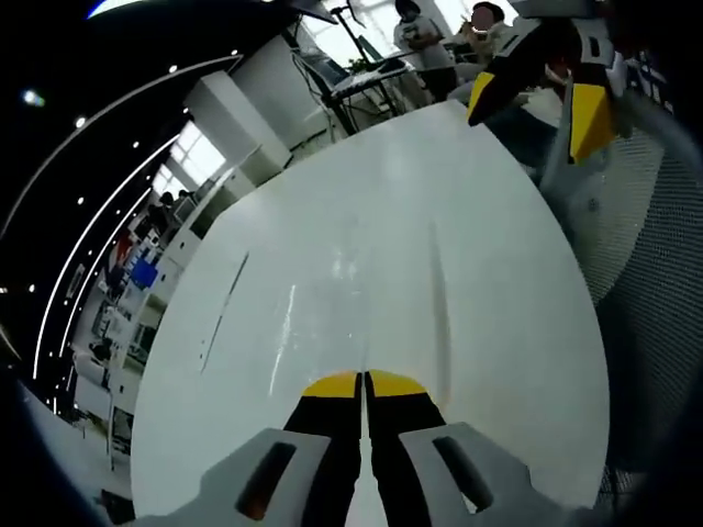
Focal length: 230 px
Question: Where along the depth axis is the surface at <300, 155>, counting from the camera?
Answer: 412.8 cm

Question: how much behind the surface at <387, 294> is the surface at <202, 108>
Answer: 259.5 cm

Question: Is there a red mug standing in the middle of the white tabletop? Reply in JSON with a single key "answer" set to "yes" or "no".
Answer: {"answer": "no"}

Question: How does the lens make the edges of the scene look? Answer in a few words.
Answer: Curved and distorted, with dark corners

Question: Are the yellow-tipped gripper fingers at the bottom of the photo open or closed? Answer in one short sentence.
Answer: The gripper fingers at the bottom are closed, with their tips together.

Question: Estimate the true distance between the surface at <315, 251> and the white desk located at <494, 253>.
Answer: 26.7 cm

Question: How far does the white desk located at <494, 253> lie from the point of view of this shot?
Answer: 21.3 cm

